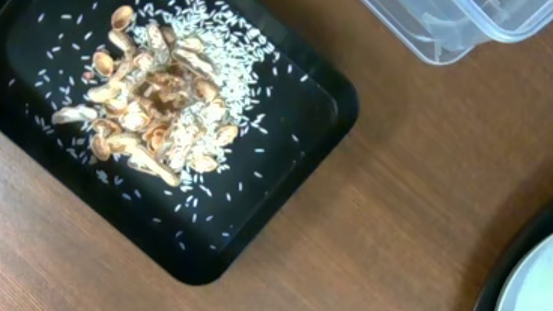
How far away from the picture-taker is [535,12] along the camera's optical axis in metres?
0.292

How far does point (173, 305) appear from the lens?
1.264 ft

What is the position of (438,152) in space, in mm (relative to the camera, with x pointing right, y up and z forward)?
(126, 2, 385)

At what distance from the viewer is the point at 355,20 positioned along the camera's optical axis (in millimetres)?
383

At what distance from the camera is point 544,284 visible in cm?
38.1

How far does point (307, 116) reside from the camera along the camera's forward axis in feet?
1.250

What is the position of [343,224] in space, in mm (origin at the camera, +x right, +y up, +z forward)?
(53, -55, 385)

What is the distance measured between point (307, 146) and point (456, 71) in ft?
0.421

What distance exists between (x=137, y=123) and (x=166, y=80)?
39mm

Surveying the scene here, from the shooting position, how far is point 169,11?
0.378m

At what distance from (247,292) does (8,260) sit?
7.68 inches

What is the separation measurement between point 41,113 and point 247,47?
0.168 meters

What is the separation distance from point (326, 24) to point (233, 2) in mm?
72

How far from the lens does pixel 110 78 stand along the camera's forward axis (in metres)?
0.375

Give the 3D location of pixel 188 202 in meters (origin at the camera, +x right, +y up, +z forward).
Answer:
(-0.069, -0.037, 0.381)

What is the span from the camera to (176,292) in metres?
0.385

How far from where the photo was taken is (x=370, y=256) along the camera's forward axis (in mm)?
386

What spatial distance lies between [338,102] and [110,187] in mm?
188
